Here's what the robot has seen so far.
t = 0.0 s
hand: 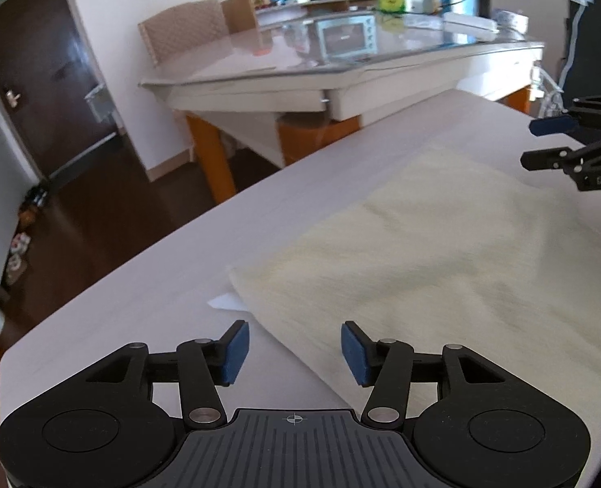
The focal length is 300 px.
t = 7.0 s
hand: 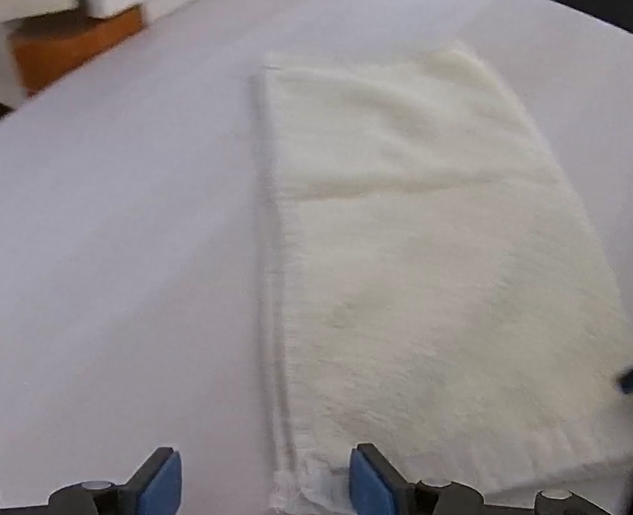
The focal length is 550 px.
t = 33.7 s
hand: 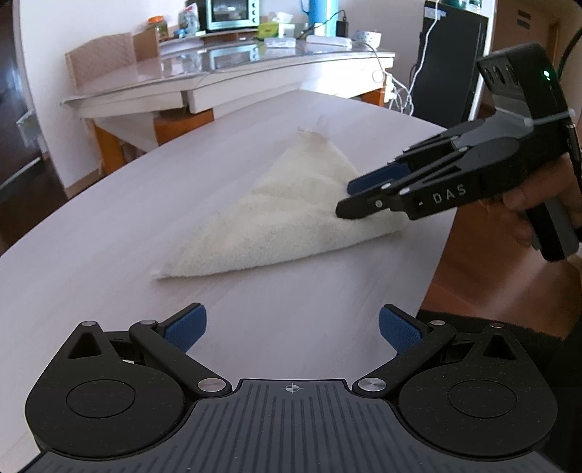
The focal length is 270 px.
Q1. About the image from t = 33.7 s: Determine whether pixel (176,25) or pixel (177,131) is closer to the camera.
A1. pixel (177,131)

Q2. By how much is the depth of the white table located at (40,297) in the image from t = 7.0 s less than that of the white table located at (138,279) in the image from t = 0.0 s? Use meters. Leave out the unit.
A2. 0.03

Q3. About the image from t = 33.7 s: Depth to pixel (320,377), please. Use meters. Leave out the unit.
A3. 0.14

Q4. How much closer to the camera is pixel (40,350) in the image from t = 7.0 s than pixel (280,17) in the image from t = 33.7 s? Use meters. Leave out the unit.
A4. 0.67

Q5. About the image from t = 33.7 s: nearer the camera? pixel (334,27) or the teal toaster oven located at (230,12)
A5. pixel (334,27)

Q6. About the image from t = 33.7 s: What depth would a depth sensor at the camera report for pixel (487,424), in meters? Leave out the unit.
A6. 0.04

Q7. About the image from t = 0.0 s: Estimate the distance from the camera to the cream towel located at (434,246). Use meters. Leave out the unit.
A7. 0.22

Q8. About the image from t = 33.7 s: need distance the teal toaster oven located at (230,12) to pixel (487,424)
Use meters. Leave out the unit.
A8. 2.12

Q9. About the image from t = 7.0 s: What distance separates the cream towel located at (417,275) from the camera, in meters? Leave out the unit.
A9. 0.22

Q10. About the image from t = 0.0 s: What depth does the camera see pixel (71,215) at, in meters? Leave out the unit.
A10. 1.71

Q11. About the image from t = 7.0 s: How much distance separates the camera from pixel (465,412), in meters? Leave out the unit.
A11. 0.18

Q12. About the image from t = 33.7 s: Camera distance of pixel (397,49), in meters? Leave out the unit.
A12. 1.01

